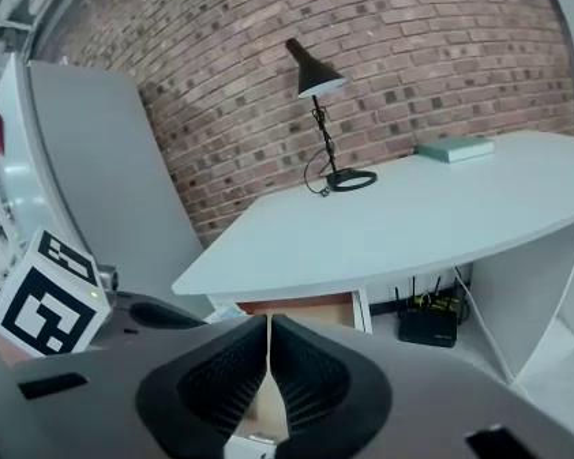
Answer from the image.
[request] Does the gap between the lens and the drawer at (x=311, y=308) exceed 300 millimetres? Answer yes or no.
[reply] yes
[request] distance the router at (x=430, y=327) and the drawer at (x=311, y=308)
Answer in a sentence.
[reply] They're about 645 millimetres apart.
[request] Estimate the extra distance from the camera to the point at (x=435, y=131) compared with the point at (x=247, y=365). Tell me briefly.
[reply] Roughly 546 millimetres farther from the camera.
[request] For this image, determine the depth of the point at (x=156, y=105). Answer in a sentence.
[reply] The depth is 738 millimetres.
